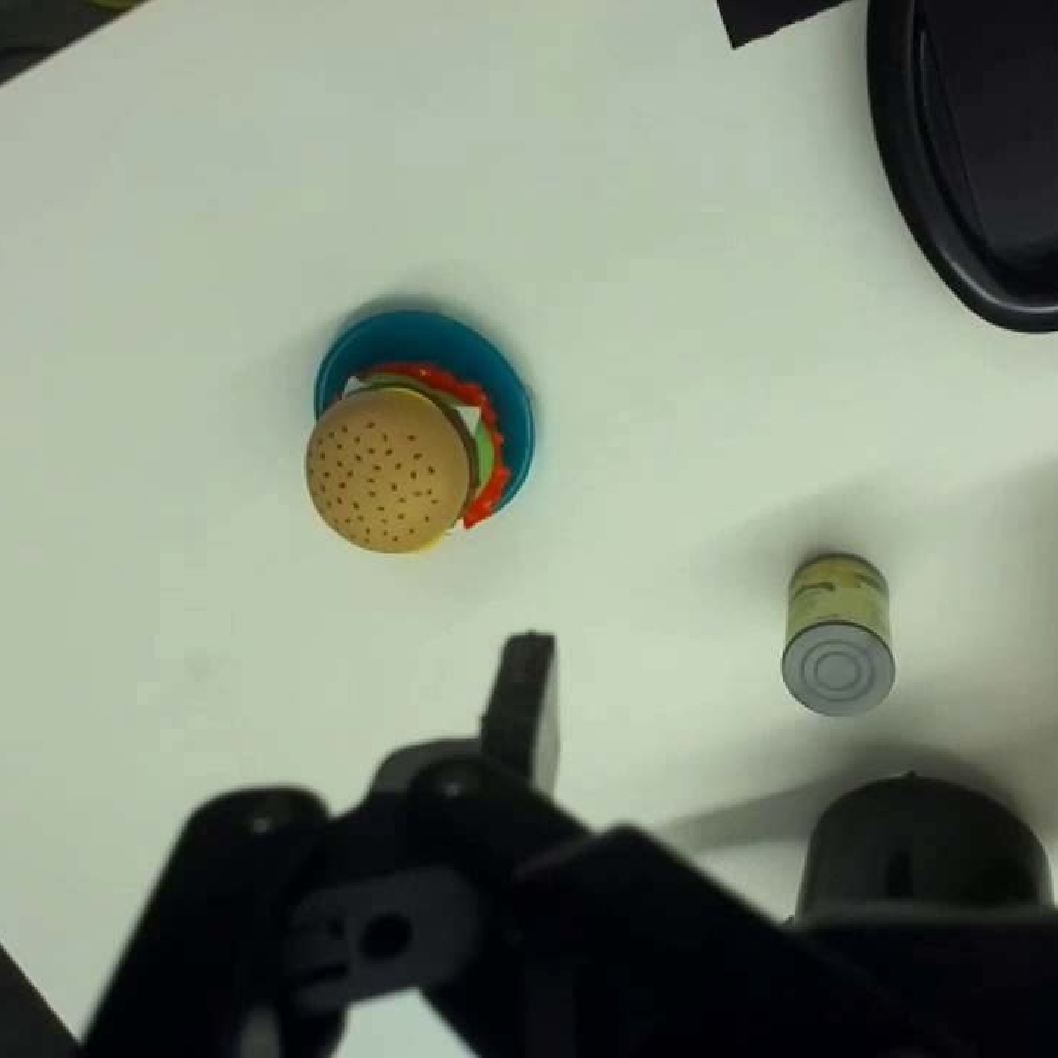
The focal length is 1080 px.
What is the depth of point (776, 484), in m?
0.458
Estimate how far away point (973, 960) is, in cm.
9.1
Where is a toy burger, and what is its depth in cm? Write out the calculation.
Position in the image: (418, 453)
Edge pixels: (419, 312), (419, 550)
Apparent size = 550 − 312 = 238 px
Real size ≈ 9.9 cm
Distance = focal length × real size ÷ apparent size = 1080 × 9.9 ÷ 238 = 44.9 cm
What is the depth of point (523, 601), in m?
0.504
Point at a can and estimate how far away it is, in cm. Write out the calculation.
Position in the image: (836, 659)
Edge pixels: (786, 635), (889, 635)
Apparent size = 889 − 786 = 103 px
Real size ≈ 3.9 cm
Distance = focal length × real size ÷ apparent size = 1080 × 3.9 ÷ 103 = 40.9 cm
